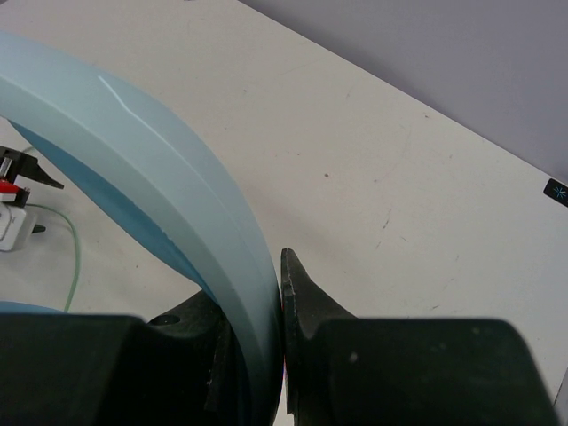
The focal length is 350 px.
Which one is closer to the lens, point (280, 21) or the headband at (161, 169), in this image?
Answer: headband at (161, 169)
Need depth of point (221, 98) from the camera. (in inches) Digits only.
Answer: 22.8
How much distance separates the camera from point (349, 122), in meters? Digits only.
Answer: 0.563
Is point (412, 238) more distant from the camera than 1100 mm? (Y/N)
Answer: N
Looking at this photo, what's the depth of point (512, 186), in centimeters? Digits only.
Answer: 52.3
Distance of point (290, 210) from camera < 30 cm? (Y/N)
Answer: N
